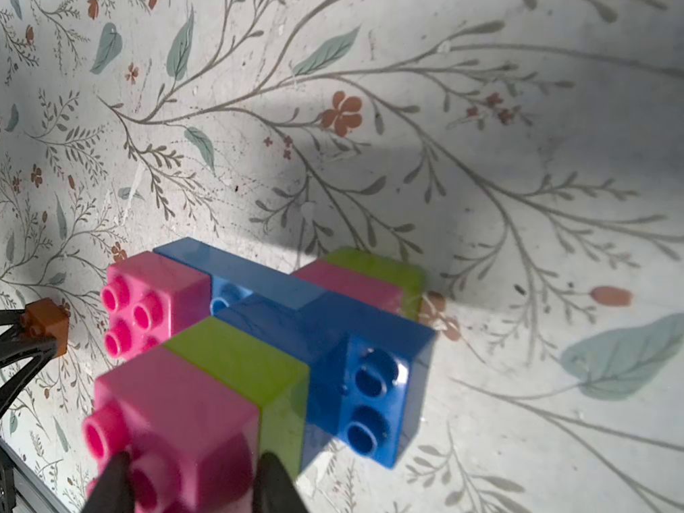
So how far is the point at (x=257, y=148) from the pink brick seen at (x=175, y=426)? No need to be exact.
136 millimeters
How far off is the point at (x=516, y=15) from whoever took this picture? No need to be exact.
150 millimeters
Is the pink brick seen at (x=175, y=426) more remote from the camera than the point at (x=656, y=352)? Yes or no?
no
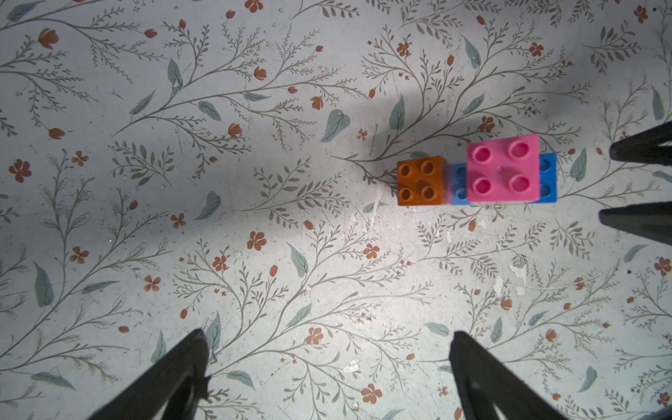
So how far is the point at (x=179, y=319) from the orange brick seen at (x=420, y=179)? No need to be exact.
227 millimeters
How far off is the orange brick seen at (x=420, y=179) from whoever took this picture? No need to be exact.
172 millimeters
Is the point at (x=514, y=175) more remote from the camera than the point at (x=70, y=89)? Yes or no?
no
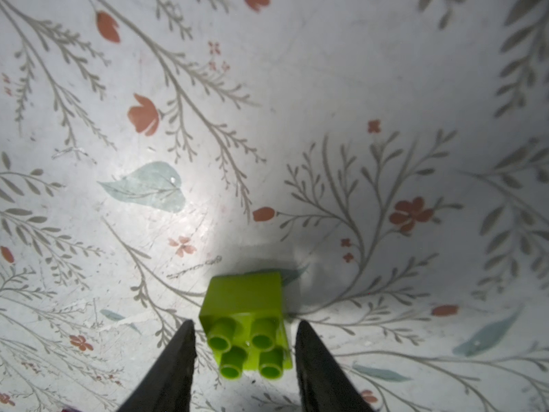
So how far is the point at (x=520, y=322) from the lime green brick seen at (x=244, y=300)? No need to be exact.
112 millimeters
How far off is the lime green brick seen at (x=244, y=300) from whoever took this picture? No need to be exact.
88 millimeters
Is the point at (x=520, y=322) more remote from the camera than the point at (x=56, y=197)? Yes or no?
yes
